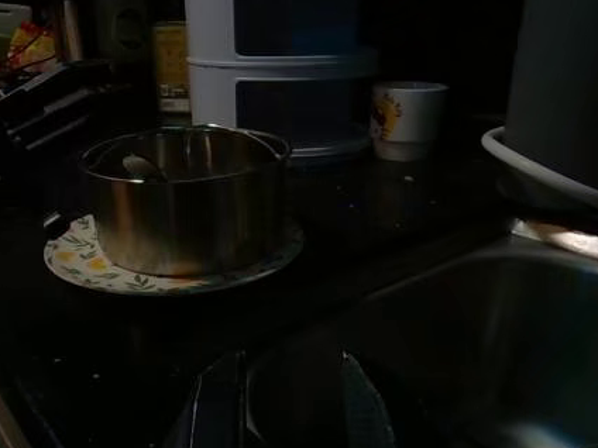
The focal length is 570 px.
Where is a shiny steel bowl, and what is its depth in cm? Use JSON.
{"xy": [192, 206], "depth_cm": 36.1}
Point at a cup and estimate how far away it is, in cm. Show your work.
Position in the image: (408, 107)
Opposite edges: (372, 117), (438, 124)
Apparent size = √((438 − 372)² + (124 − 117)²) = 66 px
Actual size ≈ 7.6 cm
Depth = focal length × actual size ÷ apparent size = 570 × 7.6 ÷ 66 = 65.6 cm
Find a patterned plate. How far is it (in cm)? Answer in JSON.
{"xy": [75, 258], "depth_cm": 41.5}
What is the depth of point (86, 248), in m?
0.43
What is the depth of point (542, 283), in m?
0.50
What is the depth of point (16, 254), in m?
0.44
